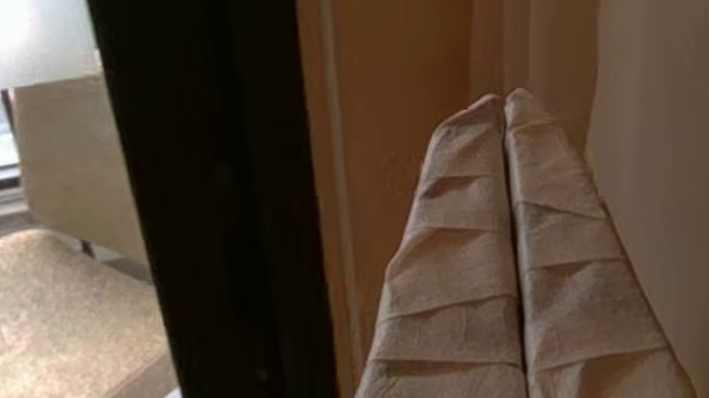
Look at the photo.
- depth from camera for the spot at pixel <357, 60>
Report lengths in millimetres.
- 485 mm.
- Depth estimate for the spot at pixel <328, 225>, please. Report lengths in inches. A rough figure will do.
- 22 in.
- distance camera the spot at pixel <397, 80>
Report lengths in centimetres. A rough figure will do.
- 49 cm.
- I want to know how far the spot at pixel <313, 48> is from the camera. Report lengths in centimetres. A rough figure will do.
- 50 cm.
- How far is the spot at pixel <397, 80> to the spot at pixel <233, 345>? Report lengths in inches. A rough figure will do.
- 9 in.
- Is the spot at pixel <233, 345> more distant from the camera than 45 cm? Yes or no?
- Yes.
